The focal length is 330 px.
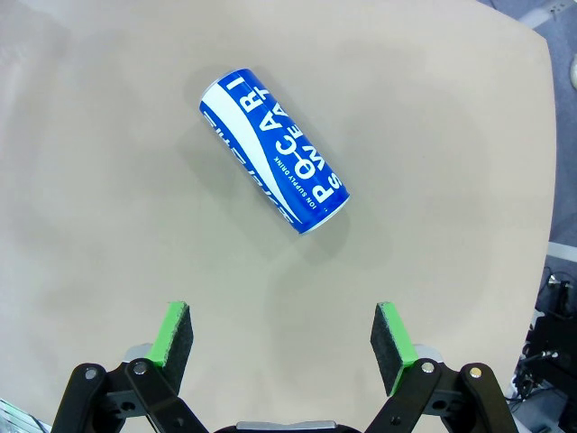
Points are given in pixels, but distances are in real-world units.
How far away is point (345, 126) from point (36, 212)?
327mm

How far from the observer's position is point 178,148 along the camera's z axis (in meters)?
0.273

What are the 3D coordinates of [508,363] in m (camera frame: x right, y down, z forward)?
(0.263, 0.170, 0.303)

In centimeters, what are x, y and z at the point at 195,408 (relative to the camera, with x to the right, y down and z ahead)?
(-10.0, 19.3, 29.2)

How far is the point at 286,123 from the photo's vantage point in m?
0.230

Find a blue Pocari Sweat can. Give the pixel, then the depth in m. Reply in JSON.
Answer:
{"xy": [272, 154], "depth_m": 0.228}

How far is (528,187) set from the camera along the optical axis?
28.9 cm

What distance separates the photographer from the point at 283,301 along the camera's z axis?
286 mm

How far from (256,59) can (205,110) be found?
79mm

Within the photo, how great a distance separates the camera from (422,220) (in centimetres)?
28.6

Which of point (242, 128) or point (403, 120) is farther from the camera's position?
point (403, 120)

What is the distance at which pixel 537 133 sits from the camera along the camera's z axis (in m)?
0.285

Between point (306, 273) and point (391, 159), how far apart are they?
0.128m

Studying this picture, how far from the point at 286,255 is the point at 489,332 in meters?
0.243

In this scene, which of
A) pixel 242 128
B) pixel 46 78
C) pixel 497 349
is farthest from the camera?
pixel 497 349

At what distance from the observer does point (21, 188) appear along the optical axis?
0.268 m

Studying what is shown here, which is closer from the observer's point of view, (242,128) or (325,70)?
(242,128)

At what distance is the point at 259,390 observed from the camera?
0.292 meters
